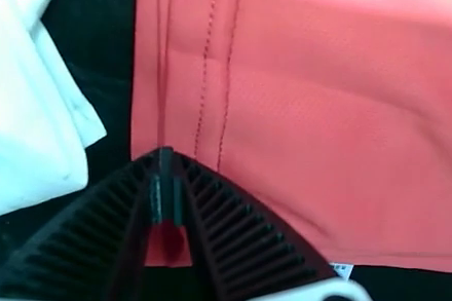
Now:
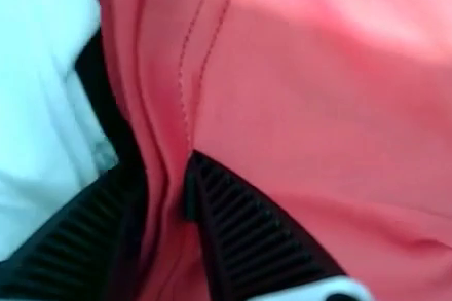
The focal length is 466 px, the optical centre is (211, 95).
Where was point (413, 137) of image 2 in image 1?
[364, 84]
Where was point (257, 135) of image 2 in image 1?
[206, 93]
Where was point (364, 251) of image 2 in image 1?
[333, 208]
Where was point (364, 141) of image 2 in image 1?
[314, 92]
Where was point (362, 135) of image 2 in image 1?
[312, 86]
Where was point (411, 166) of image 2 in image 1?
[367, 116]
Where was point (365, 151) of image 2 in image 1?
[317, 103]
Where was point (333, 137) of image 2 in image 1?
[283, 90]
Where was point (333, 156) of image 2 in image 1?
[286, 110]
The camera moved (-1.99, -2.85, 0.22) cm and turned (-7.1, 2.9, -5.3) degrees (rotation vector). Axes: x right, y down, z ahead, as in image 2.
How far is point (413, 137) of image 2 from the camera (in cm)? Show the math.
Same point in image 1: (364, 84)
Lens distortion: small
Without the rotation = (364, 84) rotated by (7.1, -2.9, 5.3) degrees = (343, 40)
Shift in y = 40 − 137 = -97 px
Pixels from centre = 40 − 95 = -55 px
Depth = (focal length × move down − pixels from centre × move ahead) / shift = (466 × (-2.85) − (-55) × 0.22) / (-97) = (-1328.1 − (-12.1)) / (-97) = -1316 / (-97) = 13.6 cm
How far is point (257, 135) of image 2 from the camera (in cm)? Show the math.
Same point in image 1: (206, 93)
Lens distortion: small
Without the rotation = (206, 93) rotated by (7.1, -2.9, 5.3) degrees = (185, 33)
Shift in y = 33 − 135 = -102 px
Pixels from centre = 33 − 95 = -62 px
Depth = (focal length × move down − pixels from centre × move ahead) / shift = (466 × (-2.85) − (-62) × 0.22) / (-102) = (-1328.1 − (-13.64)) / (-102) = -1314.46 / (-102) = 12.9 cm
